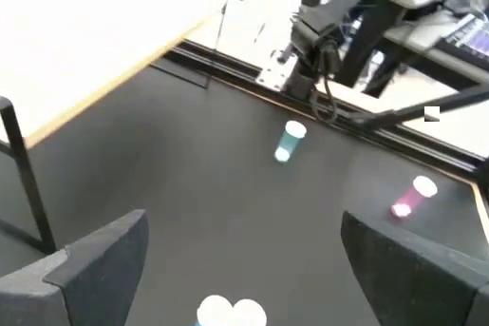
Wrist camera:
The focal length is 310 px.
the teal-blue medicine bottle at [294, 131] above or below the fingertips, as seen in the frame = above
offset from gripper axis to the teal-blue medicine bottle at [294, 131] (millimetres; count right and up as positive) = [104, -38]
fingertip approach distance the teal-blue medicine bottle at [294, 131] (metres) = 0.341
